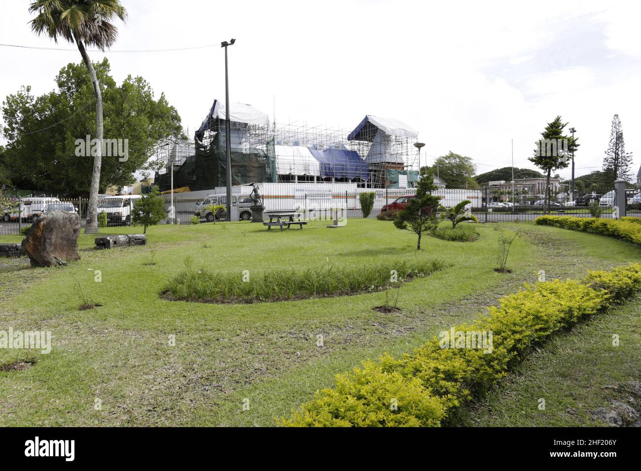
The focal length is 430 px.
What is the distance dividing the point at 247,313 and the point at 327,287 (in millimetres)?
1644

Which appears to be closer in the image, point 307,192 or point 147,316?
point 147,316

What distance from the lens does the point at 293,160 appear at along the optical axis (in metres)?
45.3

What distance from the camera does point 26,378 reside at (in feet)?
13.5

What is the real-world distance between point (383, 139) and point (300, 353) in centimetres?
5037

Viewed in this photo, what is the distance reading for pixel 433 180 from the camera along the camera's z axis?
11695mm

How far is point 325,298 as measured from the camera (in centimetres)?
702

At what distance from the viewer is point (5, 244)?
39.4ft

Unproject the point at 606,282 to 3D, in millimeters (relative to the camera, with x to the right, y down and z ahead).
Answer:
(4119, 671, 6172)

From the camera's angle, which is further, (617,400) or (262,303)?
(262,303)

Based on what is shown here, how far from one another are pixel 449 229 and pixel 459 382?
12.5 metres

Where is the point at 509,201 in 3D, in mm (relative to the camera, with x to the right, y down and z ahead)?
(16272, -2914, 37000)

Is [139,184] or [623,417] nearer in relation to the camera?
[623,417]

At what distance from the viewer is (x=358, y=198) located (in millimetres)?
35438

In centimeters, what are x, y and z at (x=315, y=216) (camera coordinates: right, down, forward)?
(-35, -133, 2927)

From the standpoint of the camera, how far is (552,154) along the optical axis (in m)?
24.8

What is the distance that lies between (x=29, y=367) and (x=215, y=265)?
17.4 feet

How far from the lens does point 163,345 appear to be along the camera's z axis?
4930mm

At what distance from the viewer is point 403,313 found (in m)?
6.11

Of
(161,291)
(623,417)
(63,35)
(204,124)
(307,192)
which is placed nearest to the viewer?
(623,417)

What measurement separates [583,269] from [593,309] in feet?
12.4

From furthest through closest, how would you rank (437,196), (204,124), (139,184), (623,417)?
(139,184) > (204,124) > (437,196) > (623,417)

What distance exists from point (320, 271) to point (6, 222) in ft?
84.4
